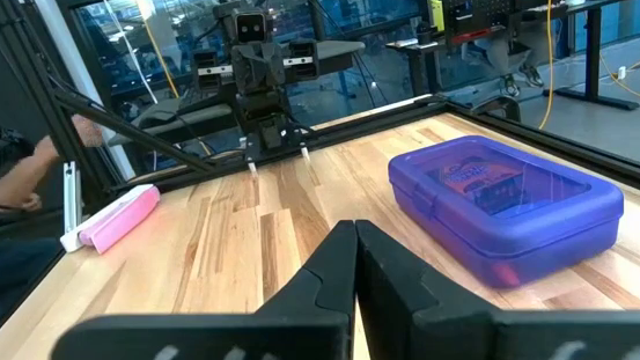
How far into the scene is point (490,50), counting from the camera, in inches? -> Looks like 100.3in.
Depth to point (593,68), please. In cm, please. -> It's roughly 282.0cm from the lens.
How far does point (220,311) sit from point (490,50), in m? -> ~2.719m
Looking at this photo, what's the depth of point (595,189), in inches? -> Looks like 12.3in.
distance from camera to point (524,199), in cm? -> That's 33.4cm.
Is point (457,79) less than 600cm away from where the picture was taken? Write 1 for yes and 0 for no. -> 1
